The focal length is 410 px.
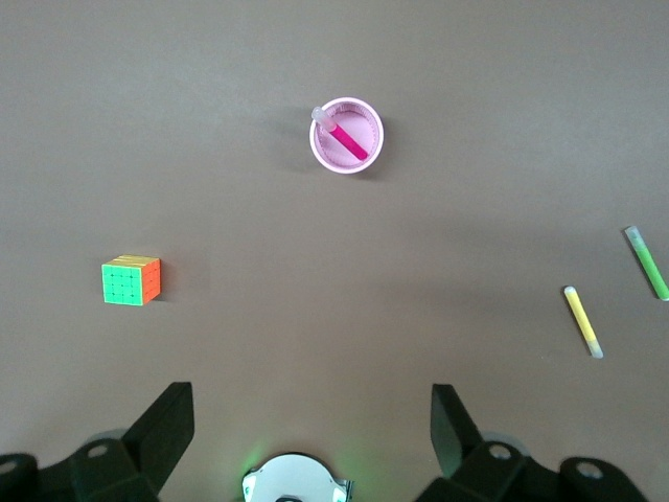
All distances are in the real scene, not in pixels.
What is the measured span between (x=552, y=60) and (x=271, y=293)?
1.702ft

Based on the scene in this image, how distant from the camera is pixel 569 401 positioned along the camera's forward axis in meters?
0.662

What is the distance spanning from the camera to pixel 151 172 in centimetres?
60.2

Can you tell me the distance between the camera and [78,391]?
70.1cm

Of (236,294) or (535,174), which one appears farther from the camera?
(236,294)

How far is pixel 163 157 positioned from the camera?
0.596m

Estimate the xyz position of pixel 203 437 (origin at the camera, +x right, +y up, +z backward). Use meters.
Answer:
(-0.237, -0.322, -0.712)

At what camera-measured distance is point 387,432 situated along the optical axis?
69.2cm

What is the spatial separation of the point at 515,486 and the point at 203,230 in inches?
23.18

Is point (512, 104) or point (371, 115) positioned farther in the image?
point (512, 104)

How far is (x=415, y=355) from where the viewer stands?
25.76 inches

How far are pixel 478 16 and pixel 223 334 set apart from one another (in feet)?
1.953

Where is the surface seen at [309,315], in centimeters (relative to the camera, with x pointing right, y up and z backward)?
(-4.4, -9.5, -64.6)

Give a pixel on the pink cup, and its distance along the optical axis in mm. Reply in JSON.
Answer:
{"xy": [340, 155], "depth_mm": 576}

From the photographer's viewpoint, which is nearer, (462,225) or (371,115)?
(371,115)

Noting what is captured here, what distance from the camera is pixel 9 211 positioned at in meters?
0.626

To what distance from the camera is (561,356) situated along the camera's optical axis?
644mm

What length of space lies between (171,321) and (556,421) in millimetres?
660
